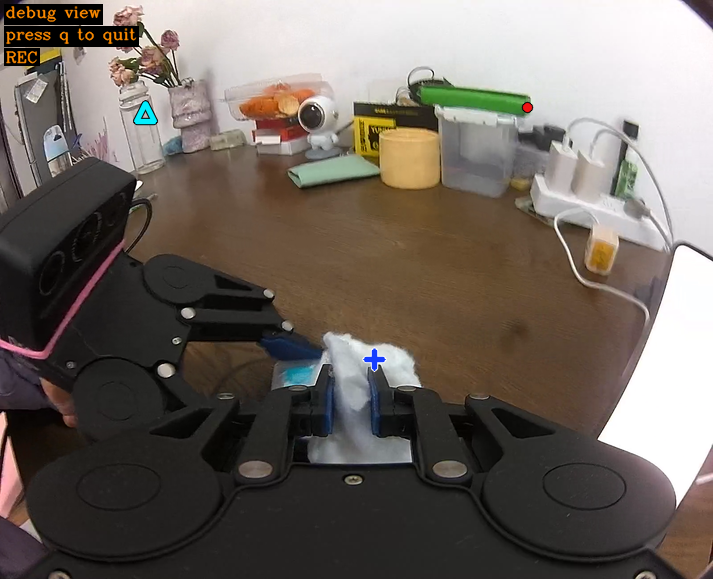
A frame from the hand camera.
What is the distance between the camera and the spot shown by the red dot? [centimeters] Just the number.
36
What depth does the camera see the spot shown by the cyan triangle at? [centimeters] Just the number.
70
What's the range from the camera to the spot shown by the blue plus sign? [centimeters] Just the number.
14
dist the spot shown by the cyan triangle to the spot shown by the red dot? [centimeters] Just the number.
93
